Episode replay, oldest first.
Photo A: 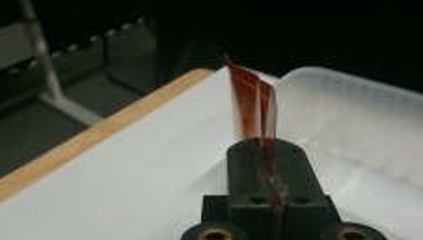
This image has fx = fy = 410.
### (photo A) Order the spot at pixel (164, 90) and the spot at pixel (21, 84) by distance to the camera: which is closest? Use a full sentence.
Measured from the camera, the closer of the spot at pixel (164, 90) and the spot at pixel (21, 84) is the spot at pixel (164, 90).

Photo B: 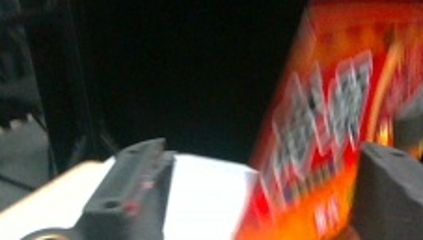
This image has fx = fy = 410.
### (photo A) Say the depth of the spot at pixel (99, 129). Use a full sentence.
The camera is separated from the spot at pixel (99, 129) by 58 centimeters.

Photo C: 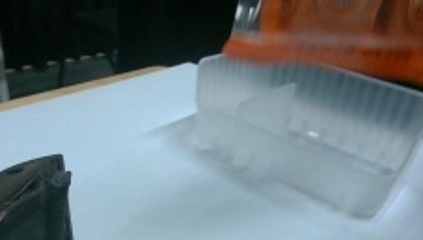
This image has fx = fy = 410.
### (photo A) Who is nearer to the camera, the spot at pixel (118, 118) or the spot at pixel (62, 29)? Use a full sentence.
Comparing the spot at pixel (118, 118) with the spot at pixel (62, 29), the nearer to the camera is the spot at pixel (118, 118).

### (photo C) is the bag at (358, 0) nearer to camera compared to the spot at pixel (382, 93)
Yes.

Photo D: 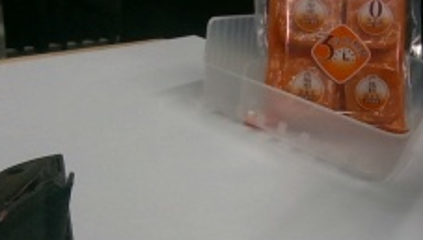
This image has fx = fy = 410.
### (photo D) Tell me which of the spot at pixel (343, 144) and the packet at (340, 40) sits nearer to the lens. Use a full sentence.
Checking the spot at pixel (343, 144) against the packet at (340, 40), the one with less depth is the spot at pixel (343, 144).

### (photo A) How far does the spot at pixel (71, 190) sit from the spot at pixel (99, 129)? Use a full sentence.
The 3D distance between the spot at pixel (99, 129) and the spot at pixel (71, 190) comes to 15 centimeters.

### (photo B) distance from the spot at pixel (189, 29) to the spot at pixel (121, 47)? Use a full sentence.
The spot at pixel (189, 29) and the spot at pixel (121, 47) are 29 centimeters apart.

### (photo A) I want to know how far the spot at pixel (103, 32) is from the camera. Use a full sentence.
The camera's distance to the spot at pixel (103, 32) comes out to 258 centimeters.

